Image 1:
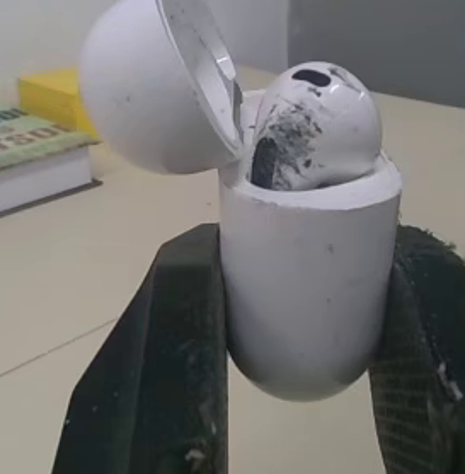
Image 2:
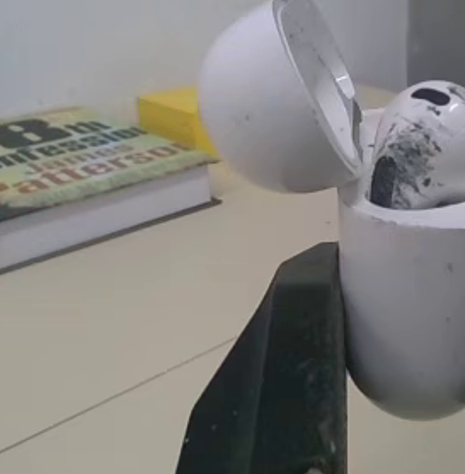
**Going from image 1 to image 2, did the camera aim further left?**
yes

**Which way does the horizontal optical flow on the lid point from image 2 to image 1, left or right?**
left

